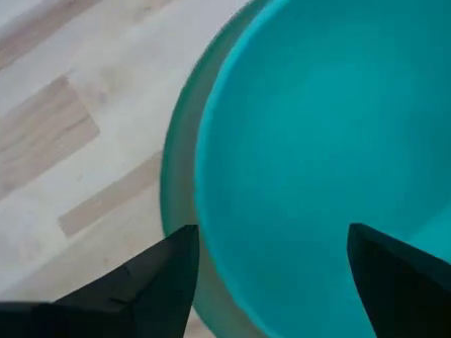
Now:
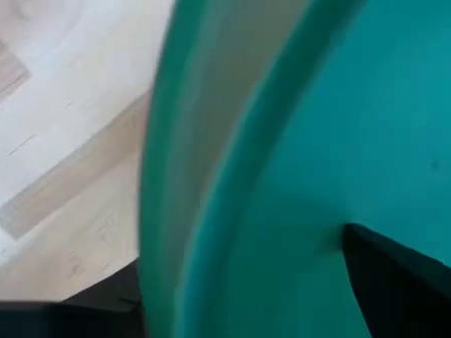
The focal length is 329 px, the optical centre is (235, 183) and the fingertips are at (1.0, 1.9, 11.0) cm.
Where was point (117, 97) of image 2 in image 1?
[149, 148]
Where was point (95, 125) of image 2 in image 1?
[135, 163]
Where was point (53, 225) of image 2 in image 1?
[96, 227]
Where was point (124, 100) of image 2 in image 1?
[153, 150]
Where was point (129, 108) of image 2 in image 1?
[154, 155]
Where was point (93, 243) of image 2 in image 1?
[119, 241]
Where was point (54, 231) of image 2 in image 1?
[96, 231]
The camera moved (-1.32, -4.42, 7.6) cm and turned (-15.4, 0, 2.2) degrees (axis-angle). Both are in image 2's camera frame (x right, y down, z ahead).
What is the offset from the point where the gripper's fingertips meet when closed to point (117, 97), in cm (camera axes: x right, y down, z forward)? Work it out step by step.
Same point in image 1: (149, 148)
Lens distortion: small
With the camera's turn undone = (149, 148) rotated by (15.4, 0, -2.2) degrees = (140, 57)
Disparity in y = 57 - 97 = -40 px
Pixels from centre = 57 - 183 = -126 px
Depth = (focal length * move down - pixels from centre * move ahead) / disparity = (329 * (-4.42) - (-126) * 7.6) / (-40) = (-1454.18 - (-957.6)) / (-40) = -496.58 / (-40) = 12.4 cm
Right of the camera = (x - centre x) * depth / focal length = (117 - 235) * 12.4 / 329 = -4.4 cm
Down from the camera = (y - centre y) * depth / focal length = (97 - 183) * 12.4 / 329 = -3.2 cm
From the fingertips = (right, down, depth) - fingertips = (-4.4, -3.2, 12.4) - (1.0, 1.9, 11.0) = (-5.4, -5.1, 1.4) cm
Would closing now pinch that exact spot? no
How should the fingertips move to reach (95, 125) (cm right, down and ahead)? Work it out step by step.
Same point in image 1: (135, 163)
Lens distortion: small
With the camera's turn undone = (135, 163) rotated by (15.4, 0, -2.2) degrees = (127, 75)
Disparity in y = 75 - 125 = -50 px
Pixels from centre = 75 - 183 = -108 px
Depth = (focal length * move down - pixels from centre * move ahead) / disparity = (329 * (-4.42) - (-108) * 7.6) / (-50) = (-1454.18 - (-820.8)) / (-50) = -633.38 / (-50) = 12.7 cm
Right of the camera = (x - centre x) * depth / focal length = (95 - 235) * 12.7 / 329 = -5.4 cm
Down from the camera = (y - centre y) * depth / focal length = (125 - 183) * 12.7 / 329 = -2.2 cm
From the fingertips = (right, down, depth) - fingertips = (-5.4, -2.2, 12.7) - (1.0, 1.9, 11.0) = (-6.4, -4.1, 1.7) cm
Would closing now pinch that exact spot? no
